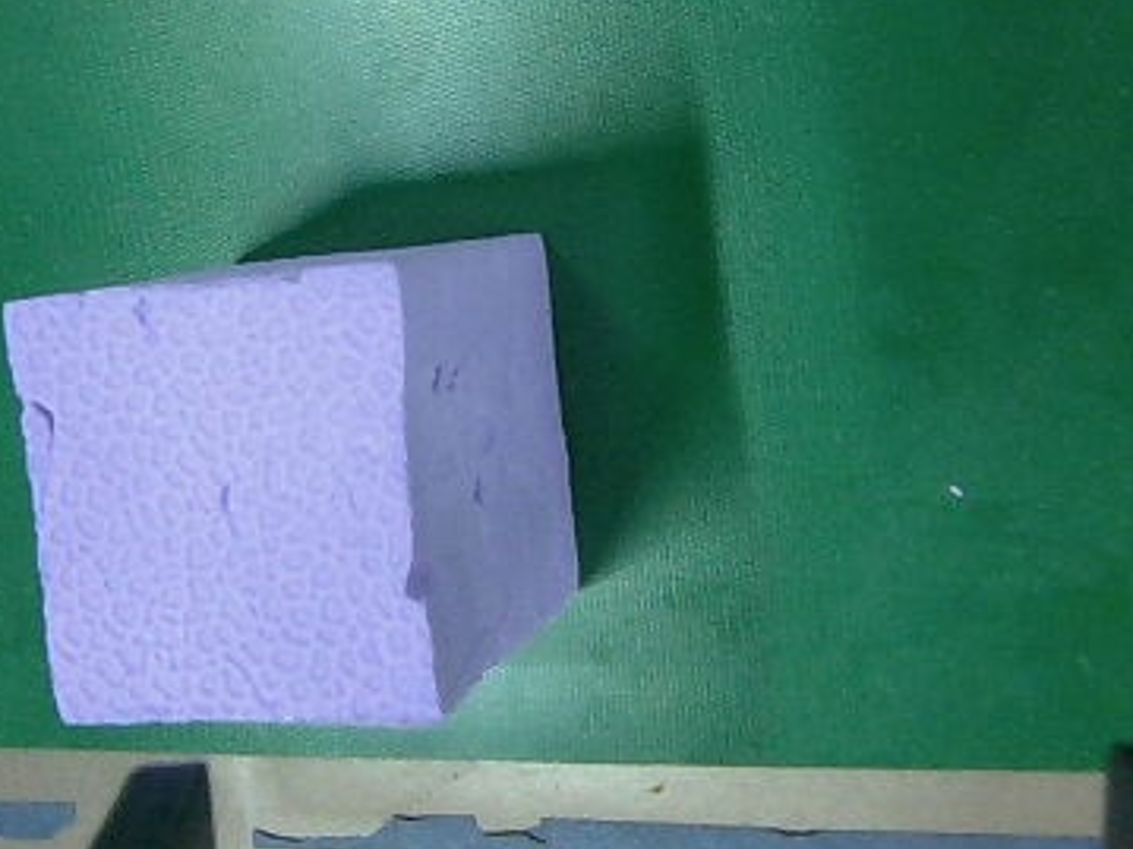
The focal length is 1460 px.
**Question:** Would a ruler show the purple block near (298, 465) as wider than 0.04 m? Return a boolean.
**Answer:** true

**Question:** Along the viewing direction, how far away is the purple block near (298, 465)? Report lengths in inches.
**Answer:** 7.1 in

